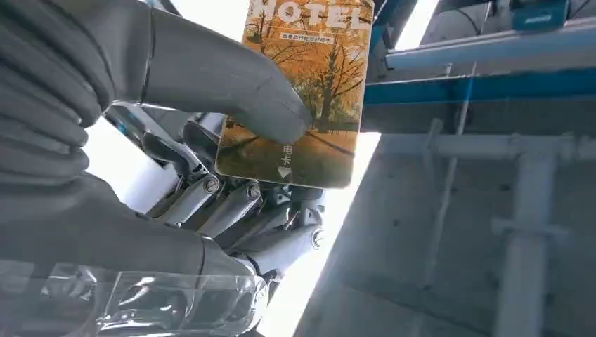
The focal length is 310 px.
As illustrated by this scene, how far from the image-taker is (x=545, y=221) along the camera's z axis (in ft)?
5.90

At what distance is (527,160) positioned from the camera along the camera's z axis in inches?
78.05

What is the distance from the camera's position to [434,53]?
8.326 ft

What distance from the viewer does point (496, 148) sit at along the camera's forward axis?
215.0cm

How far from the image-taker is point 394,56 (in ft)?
8.89

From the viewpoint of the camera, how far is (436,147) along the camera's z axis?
93.54 inches

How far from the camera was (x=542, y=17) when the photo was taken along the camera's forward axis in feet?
6.42

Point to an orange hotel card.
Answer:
(309,91)

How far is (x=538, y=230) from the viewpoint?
1785 mm
